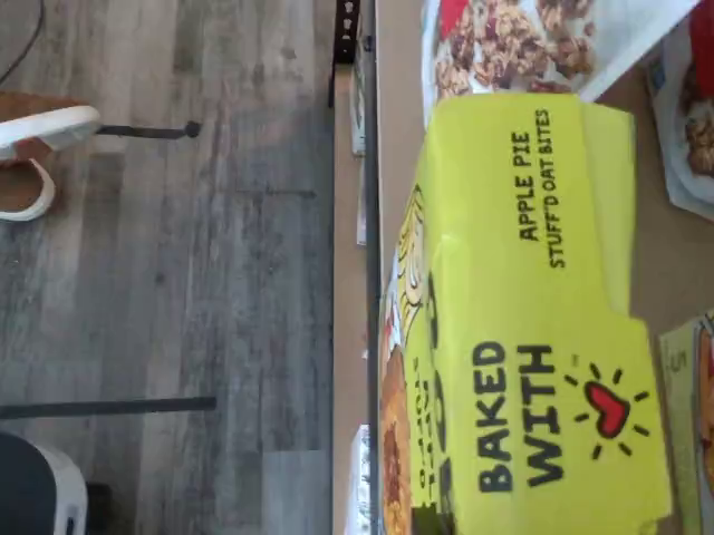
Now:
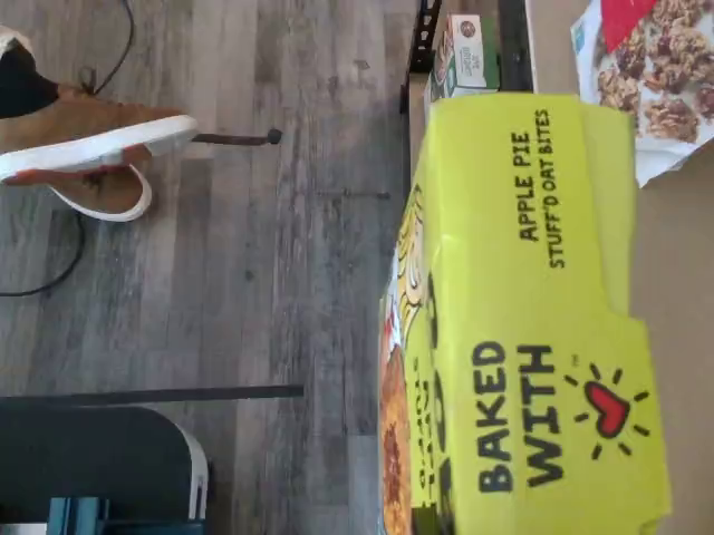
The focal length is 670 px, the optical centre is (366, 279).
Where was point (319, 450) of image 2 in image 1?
[231, 467]
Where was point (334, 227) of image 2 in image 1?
[254, 227]
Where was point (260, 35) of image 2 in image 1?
[180, 21]
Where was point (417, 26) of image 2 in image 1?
[338, 13]
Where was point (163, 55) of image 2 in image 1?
[75, 41]
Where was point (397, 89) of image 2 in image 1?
[326, 81]
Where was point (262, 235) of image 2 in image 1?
[176, 235]
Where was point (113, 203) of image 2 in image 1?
[9, 201]
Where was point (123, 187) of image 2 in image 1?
[22, 184]
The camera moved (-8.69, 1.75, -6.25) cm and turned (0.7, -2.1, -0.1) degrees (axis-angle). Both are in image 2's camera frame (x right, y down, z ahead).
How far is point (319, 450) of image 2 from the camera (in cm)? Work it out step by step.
In image 1: (231, 467)
Lens distortion: small
Without the rotation = (231, 467) rotated by (-0.7, 2.1, 0.1) degrees = (256, 474)
Parallax in x = 256 - 319 = -63 px
Pixels from centre = 256 - 366 = -110 px
Depth = (focal length * move right - pixels from centre * move ahead) / parallax = (670 * (-8.69) - (-110) * (-6.25)) / (-63) = (-5822.3 - 687.5) / (-63) = -6509.8 / (-63) = 103.3 cm
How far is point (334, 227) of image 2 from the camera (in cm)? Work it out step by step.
In image 1: (254, 227)
Lens distortion: small
Without the rotation = (254, 227) rotated by (-0.7, 2.1, 0.1) degrees = (279, 235)
Parallax in x = 279 - 334 = -55 px
Pixels from centre = 279 - 366 = -87 px
Depth = (focal length * move right - pixels from centre * move ahead) / parallax = (670 * (-8.69) - (-87) * (-6.25)) / (-55) = (-5822.3 - 543.75) / (-55) = -6366.05 / (-55) = 115.7 cm
